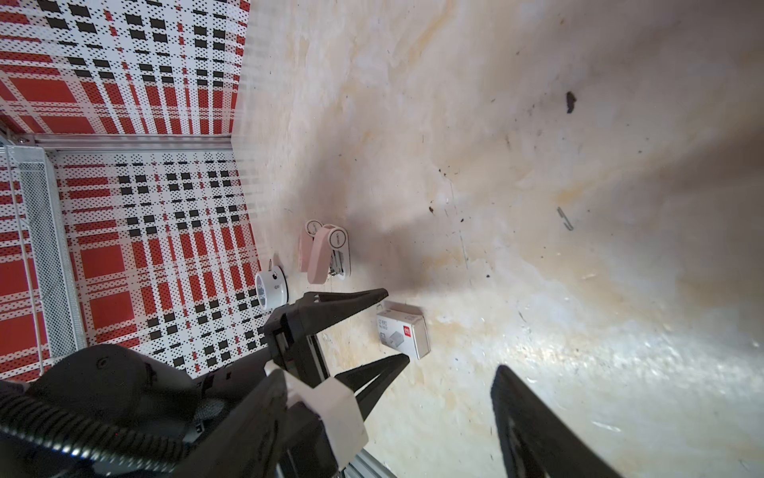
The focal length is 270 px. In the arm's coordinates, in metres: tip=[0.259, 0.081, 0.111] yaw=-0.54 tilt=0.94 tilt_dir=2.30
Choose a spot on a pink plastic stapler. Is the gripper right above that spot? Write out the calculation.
Pink plastic stapler: at (326, 252)
Going straight down, the gripper lands at: (526, 298)
Offset right in the picture ≈ -0.214 m
Offset up in the picture ≈ -0.020 m, ignoring height (the point only appears above the landing spot because of the viewpoint)
Picture right, in the arm's axes = (cos(yaw), sin(yaw)) = (cos(-0.54), sin(-0.54)) = (0.858, -0.514)
Picture up, in the arm's axes = (-sin(yaw), cos(yaw)) = (0.514, 0.858)
Move = offset right · picture right + offset up · picture up = -0.214 · (0.858, -0.514) + (-0.020) · (0.514, 0.858) = (-0.194, 0.093) m
New position = tip + move = (0.259, 0.081) + (-0.194, 0.093) = (0.065, 0.174) m
Distance to move = √((-0.194)² + 0.093²) = 0.215 m
Lined up (within 0.02 m)? 0.215 ≥ 0.02, so no
